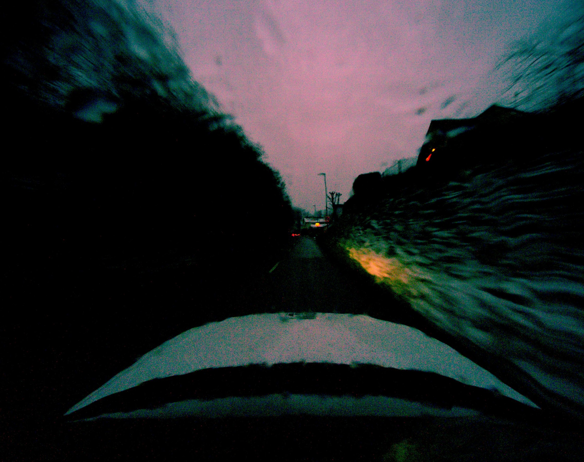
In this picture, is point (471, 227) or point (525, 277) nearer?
point (525, 277)

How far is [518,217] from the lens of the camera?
3524 millimetres

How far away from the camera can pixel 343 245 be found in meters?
10.1

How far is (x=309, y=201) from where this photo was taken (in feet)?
78.1

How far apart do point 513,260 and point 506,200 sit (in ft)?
5.14

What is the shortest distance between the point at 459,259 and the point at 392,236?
2.86m

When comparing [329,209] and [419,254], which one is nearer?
[419,254]

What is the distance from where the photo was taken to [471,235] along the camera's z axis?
13.2 ft

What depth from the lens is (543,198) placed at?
3.39 meters

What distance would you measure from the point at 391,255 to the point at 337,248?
5657mm

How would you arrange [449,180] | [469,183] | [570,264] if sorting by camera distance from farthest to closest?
[449,180]
[469,183]
[570,264]

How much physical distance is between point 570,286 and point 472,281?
101 cm

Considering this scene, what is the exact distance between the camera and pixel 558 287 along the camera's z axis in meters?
2.39

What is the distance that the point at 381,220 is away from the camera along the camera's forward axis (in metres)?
8.71

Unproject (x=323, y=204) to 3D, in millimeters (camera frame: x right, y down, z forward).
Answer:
(2981, -2710, 23580)

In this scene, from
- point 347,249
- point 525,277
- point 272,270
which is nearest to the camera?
point 525,277

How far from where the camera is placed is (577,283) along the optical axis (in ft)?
7.57

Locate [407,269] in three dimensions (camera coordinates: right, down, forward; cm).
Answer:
(244, 85, 477)

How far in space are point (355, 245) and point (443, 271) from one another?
4902 mm

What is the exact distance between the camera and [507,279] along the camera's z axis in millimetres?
2920

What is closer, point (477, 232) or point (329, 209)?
point (477, 232)

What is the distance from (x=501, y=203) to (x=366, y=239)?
14.7ft

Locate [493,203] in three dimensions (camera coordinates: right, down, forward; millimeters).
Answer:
(3791, -488, 4184)
